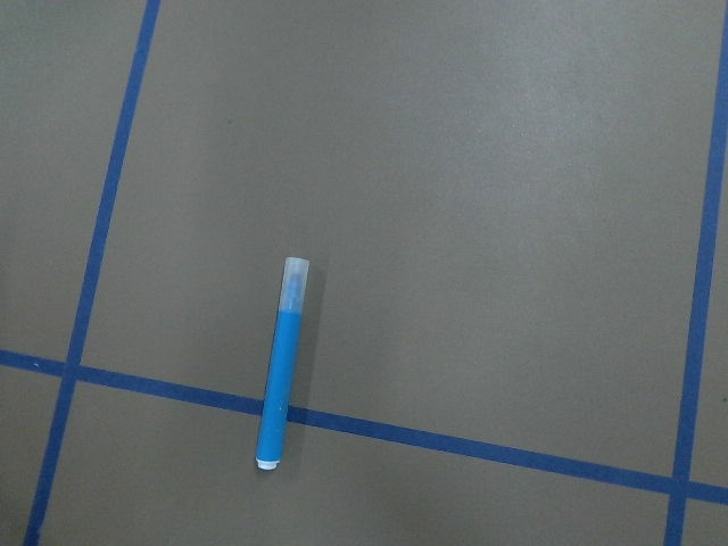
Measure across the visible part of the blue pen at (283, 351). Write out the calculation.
Actual size ~ 13.3 cm
Opposite edges: (266, 468), (298, 258)
Size in the image = sqrt((298 - 266)**2 + (468 - 258)**2) = 212 px
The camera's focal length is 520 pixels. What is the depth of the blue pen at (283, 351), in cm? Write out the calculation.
Depth = focal length * actual size / size in the image = 520 * 13.3 / 212 = 32.6 cm
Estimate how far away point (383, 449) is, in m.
0.33
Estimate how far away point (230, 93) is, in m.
0.37
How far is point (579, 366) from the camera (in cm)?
33.1
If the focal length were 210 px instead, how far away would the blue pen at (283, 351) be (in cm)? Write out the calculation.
Depth = focal length * actual size / size in the image = 210 * 13.3 / 212 = 13.2 cm
